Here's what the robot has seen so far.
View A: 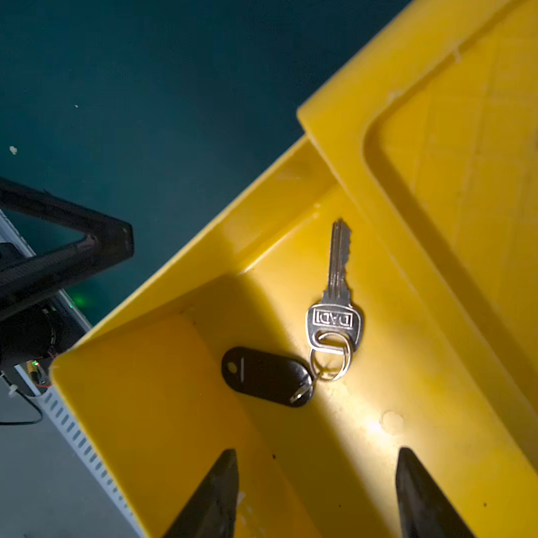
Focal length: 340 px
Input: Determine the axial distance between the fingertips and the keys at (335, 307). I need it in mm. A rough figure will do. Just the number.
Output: 63
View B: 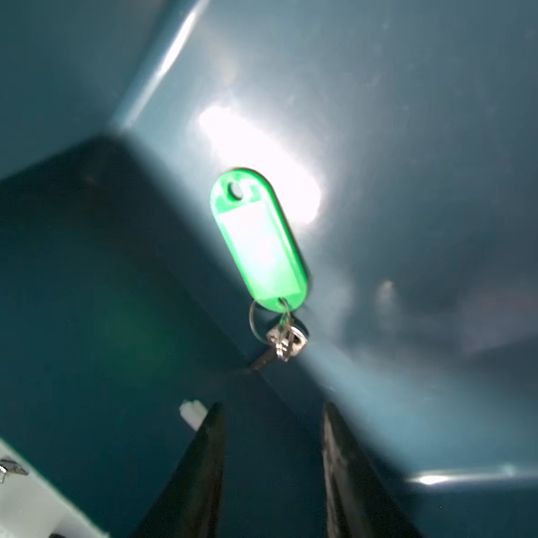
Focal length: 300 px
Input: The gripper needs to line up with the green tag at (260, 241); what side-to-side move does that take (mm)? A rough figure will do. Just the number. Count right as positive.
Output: -3
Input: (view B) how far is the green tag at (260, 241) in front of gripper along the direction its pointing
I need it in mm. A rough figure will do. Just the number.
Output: 46
